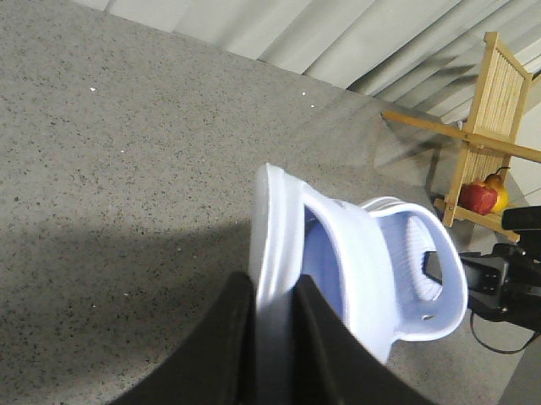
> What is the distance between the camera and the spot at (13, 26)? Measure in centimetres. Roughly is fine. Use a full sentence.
From where the picture was taken, the spot at (13, 26) is about 37cm away.
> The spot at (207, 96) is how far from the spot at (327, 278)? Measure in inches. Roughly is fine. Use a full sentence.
The direct distance between the spot at (327, 278) and the spot at (207, 96) works out to 16in.
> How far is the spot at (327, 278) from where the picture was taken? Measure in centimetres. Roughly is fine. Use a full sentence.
Looking through the camera, the spot at (327, 278) is about 16cm away.
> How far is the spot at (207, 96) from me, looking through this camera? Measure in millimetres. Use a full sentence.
Relative to the camera, the spot at (207, 96) sits at a depth of 533mm.
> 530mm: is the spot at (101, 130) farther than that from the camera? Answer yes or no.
No
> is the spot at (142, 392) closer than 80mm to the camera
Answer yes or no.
Yes
